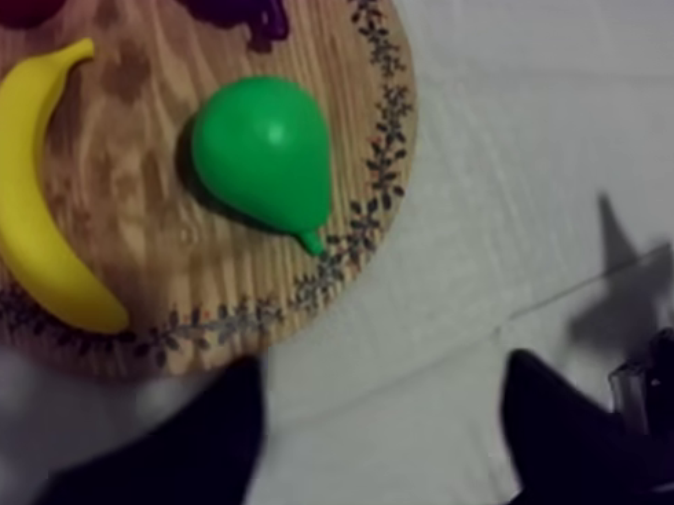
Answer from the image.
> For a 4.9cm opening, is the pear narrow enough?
No.
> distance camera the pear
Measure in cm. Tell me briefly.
24.0cm.
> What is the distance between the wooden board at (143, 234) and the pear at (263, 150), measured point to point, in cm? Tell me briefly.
I'd say 8.4cm.
